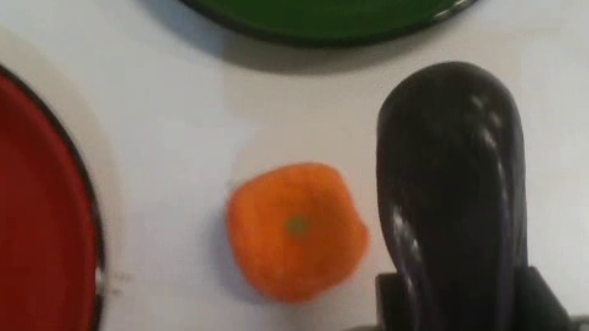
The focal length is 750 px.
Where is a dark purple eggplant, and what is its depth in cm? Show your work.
Location: (451, 138)
Edges: (389, 249), (525, 245)
Size in the image = √((525 - 389)² + (249 - 245)²) = 136 px
Physical size ≈ 3.2 cm
Distance = focal length · physical size / size in the image = 750 · 3.2 / 136 = 17.6 cm
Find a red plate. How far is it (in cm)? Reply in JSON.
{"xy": [14, 231], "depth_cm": 35.1}
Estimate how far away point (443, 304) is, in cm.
17.5
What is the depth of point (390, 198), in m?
0.183
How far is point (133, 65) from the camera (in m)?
0.369
